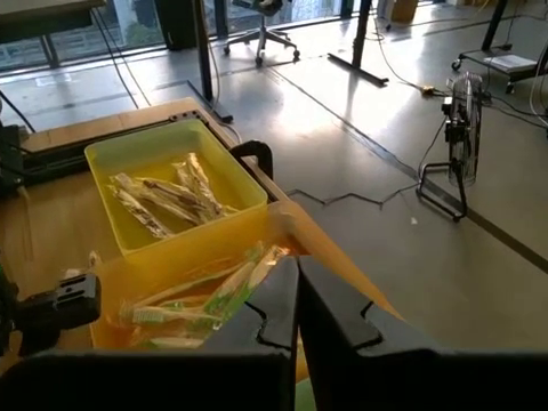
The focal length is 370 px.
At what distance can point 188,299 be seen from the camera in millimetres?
408

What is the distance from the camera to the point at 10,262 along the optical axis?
1.519 feet

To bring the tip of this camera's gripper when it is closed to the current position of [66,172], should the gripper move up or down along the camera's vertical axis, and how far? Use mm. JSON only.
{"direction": "up", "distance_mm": 72}

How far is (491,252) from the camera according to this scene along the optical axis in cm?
161.1

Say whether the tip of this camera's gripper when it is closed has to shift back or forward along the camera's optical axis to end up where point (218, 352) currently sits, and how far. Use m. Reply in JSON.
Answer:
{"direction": "back", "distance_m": 0.074}

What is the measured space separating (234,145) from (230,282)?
293 mm

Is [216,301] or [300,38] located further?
[300,38]

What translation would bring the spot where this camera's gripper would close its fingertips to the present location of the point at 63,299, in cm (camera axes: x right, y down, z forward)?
(-18.7, 6.1, 19.8)

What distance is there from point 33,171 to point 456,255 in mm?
1570

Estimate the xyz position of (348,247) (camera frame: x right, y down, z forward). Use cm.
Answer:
(32.8, 18.3, 163.0)

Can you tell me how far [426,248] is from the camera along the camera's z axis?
64.12 inches

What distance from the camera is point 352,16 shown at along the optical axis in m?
4.319

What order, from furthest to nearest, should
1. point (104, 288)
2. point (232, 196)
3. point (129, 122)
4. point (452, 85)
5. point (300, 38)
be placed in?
1. point (300, 38)
2. point (452, 85)
3. point (129, 122)
4. point (232, 196)
5. point (104, 288)

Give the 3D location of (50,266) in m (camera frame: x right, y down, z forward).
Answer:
(-0.282, 0.077, 0.457)

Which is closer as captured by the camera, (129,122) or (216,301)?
(216,301)

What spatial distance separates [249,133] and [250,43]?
5.609ft

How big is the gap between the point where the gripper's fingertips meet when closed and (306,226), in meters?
0.336

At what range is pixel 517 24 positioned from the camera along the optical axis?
383.7cm

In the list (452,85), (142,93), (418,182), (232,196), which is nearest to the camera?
(232,196)

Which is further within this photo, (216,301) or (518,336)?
(518,336)

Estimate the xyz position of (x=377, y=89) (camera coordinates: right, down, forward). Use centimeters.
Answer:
(81.2, -91.2, 291.4)

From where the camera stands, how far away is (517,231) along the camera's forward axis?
172.1 centimetres

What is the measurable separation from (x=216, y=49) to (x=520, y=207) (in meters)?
2.876

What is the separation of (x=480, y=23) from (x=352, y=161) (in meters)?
3.444

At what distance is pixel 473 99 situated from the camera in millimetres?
1662

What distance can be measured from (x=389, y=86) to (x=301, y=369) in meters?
2.977

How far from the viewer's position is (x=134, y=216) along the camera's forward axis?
1.709ft
